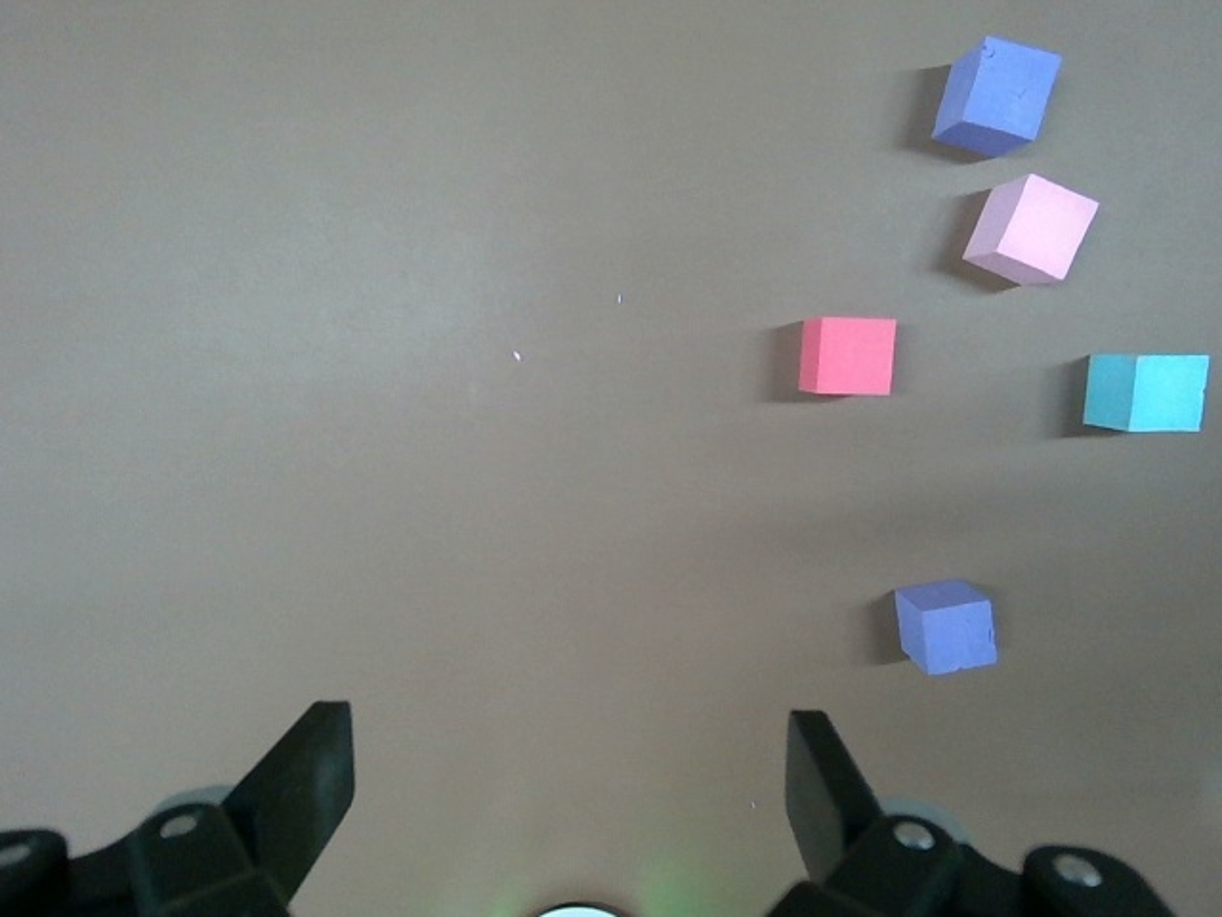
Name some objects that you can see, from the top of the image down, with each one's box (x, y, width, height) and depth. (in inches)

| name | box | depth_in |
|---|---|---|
| blue cube | [934, 36, 128, 121] | 21.9 |
| light pink cube | [964, 174, 134, 111] | 22.4 |
| light pink cube | [798, 317, 99, 78] | 23.0 |
| blue cube | [1083, 353, 128, 79] | 23.6 |
| blue cube | [895, 581, 104, 93] | 24.6 |

